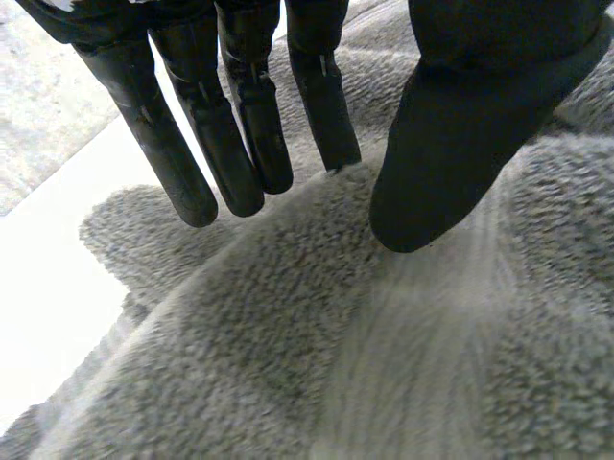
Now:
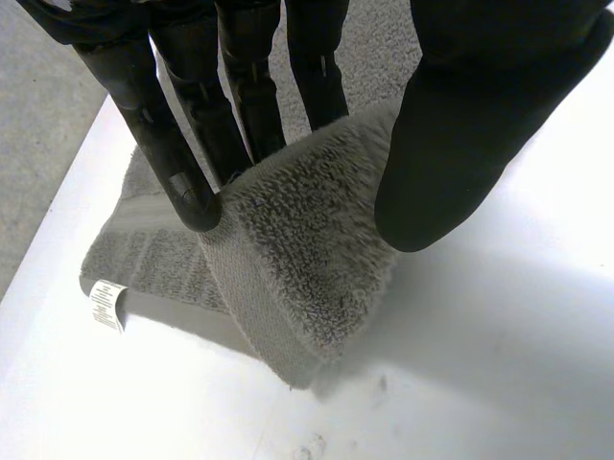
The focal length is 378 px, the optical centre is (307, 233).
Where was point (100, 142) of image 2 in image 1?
out of view
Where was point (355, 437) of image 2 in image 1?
out of view
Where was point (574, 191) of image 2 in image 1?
out of view
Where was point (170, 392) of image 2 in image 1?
out of view
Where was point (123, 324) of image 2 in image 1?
out of view
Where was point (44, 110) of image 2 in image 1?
out of view
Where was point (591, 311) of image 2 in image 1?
out of view
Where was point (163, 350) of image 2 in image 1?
out of view
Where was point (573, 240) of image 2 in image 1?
out of view
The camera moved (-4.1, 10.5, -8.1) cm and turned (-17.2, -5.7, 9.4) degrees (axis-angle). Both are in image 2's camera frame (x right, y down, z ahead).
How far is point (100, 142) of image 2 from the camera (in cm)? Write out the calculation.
Match in image 1: out of view, so can't triangulate
Depth by eye ~ 53.1 cm
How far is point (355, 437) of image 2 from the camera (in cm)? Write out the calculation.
Match in image 1: out of view, so can't triangulate
Depth by eye ~ 16.4 cm
